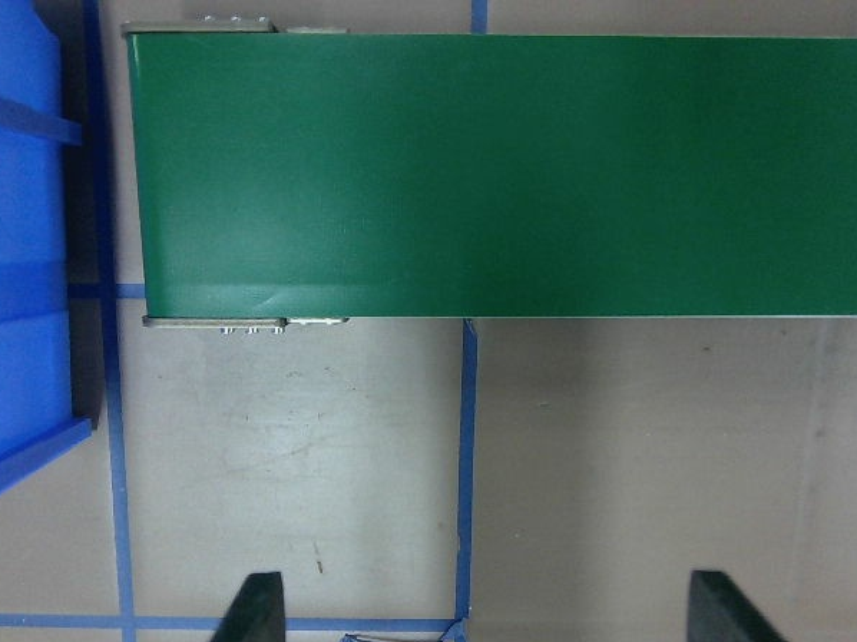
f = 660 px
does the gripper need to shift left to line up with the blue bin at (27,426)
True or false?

True

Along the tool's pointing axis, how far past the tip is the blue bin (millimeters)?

225

